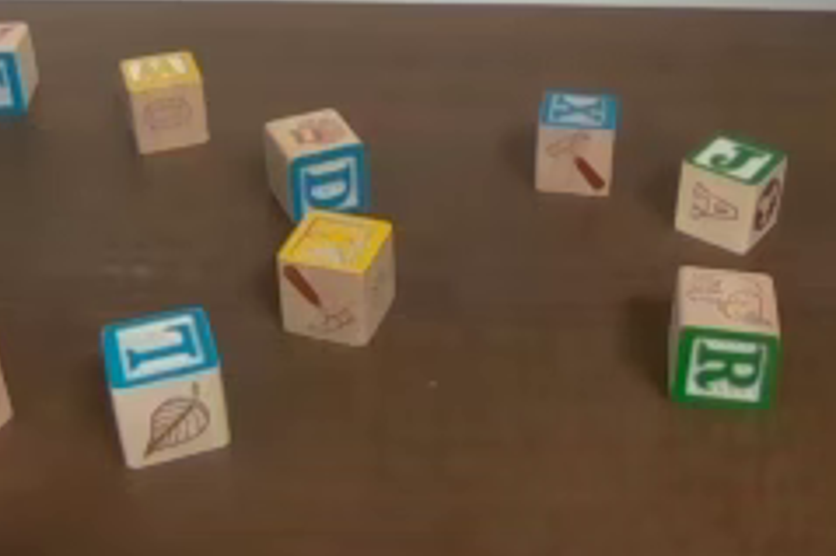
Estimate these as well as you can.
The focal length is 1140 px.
[request] What's the biggest dimension of the cube @ column 159, row 351, in millimetres?
[reply] around 41 mm
[request] Is the cube @ column 159, row 351 small enough across to fit a 44 mm opening? Reply YES or NO.
[reply] YES
